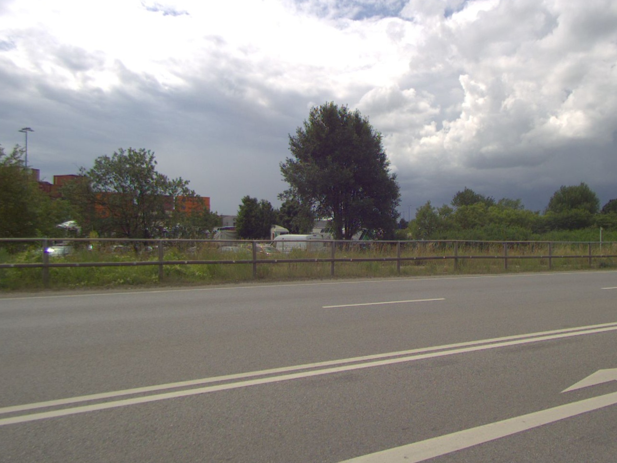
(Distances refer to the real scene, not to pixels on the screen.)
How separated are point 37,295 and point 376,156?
114ft

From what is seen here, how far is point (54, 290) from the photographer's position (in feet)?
35.1

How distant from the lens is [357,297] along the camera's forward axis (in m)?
9.89

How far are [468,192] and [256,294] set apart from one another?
57882 mm

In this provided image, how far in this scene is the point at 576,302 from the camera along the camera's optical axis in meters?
9.36

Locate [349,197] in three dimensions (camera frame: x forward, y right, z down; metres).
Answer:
(39.38, 3.50, -2.74)

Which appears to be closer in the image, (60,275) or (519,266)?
(60,275)

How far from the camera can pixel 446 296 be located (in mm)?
10251

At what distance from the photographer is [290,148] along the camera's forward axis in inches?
1661

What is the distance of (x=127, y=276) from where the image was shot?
1215 cm

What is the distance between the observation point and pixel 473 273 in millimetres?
15466

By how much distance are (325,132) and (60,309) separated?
3407cm

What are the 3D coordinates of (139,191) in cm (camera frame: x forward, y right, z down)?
(2279, -792, -180)

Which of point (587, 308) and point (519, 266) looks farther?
point (519, 266)

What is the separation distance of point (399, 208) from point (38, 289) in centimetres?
3493

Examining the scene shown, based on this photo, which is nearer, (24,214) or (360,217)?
(24,214)

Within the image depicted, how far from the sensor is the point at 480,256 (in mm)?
19857

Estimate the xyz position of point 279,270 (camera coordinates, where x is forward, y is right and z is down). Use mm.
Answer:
(14610, -880, 1150)

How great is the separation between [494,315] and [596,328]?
156 cm

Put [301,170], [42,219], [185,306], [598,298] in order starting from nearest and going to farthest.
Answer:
1. [185,306]
2. [598,298]
3. [42,219]
4. [301,170]

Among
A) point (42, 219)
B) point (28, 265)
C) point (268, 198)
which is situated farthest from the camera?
point (268, 198)

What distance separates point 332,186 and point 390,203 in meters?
5.36

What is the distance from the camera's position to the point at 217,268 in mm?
13924
